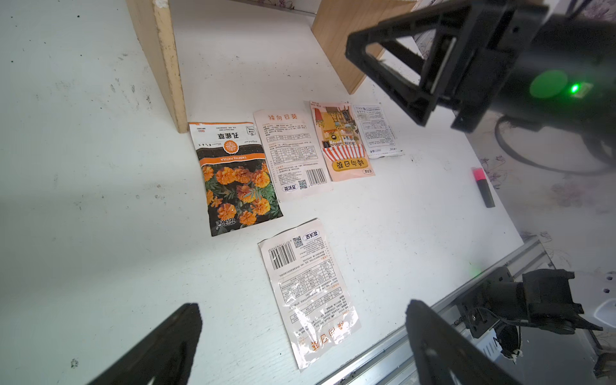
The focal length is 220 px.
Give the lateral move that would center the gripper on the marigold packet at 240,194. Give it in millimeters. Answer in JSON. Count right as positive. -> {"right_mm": -100}
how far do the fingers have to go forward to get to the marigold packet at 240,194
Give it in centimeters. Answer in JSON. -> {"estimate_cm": 23.9}
